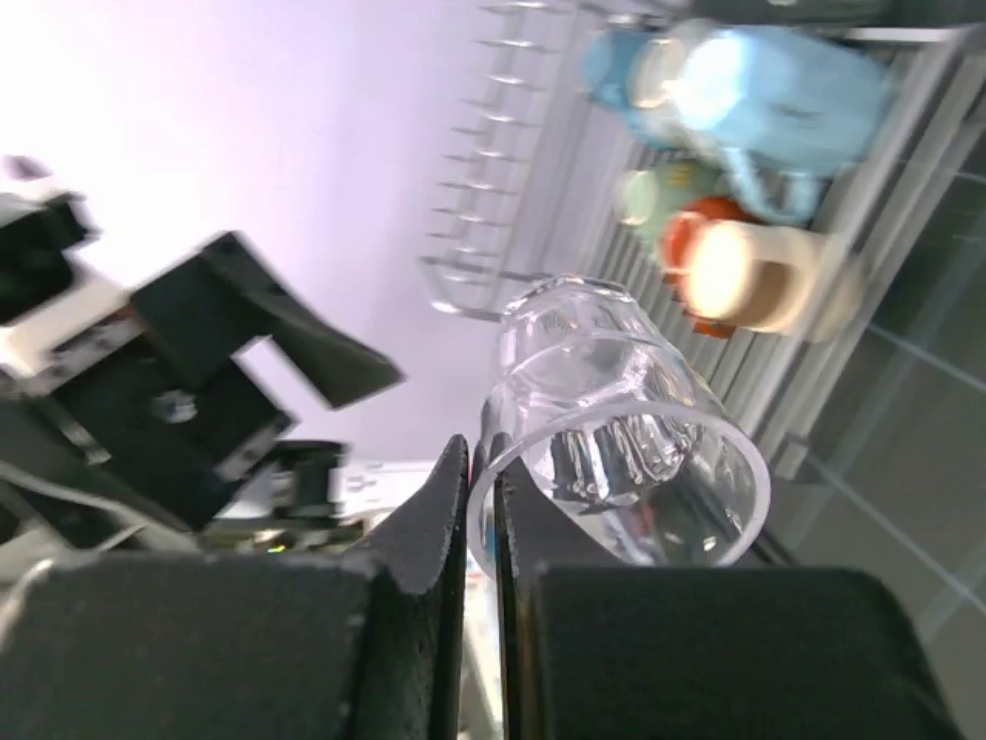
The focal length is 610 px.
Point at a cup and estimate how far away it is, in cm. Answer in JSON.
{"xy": [624, 438], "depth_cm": 15.3}
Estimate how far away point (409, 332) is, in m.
0.820
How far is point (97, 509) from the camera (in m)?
0.236
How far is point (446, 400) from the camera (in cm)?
89.5
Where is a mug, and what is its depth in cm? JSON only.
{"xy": [792, 104], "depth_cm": 36.2}
